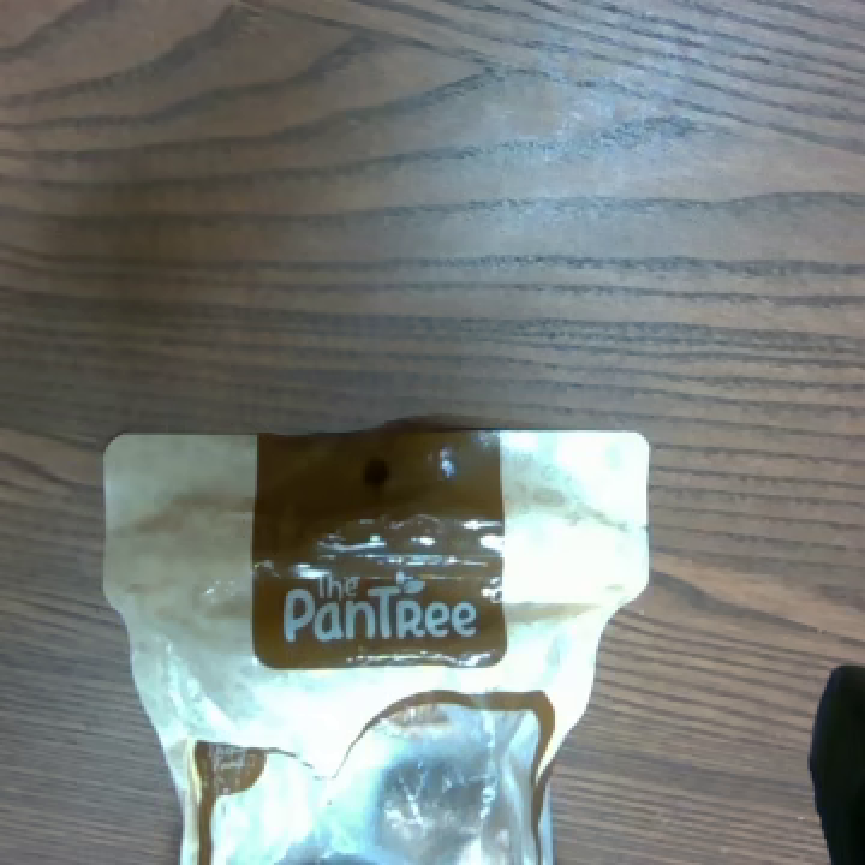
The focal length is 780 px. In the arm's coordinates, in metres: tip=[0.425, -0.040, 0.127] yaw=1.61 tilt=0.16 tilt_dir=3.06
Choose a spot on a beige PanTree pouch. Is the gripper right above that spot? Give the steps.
Beige PanTree pouch: pixel (371, 580)
Going straight down, the gripper lands at: (375, 416)
Gap right in the image ≈ -0.001 m
Gap up in the image ≈ -0.041 m
Image right, in the arm's axes = (cos(yaw), sin(yaw)) = (cos(1.61), sin(1.61)) = (-0.039, 0.999)
Image up, in the arm's axes = (-sin(yaw), cos(yaw)) = (-0.999, -0.039)
Move = gap right × image right + gap up × image up = -0.001 × (-0.039, 0.999) + (-0.041) × (-0.999, -0.039) = (0.041, 0.001) m
New position = tip + move = (0.425, -0.040) + (0.041, 0.001) = (0.466, -0.039) m
Length of the move = √(0.041² + 0.001²) = 0.041 m
Lined up (within 0.02 m)? 0.041 ≥ 0.02, so no
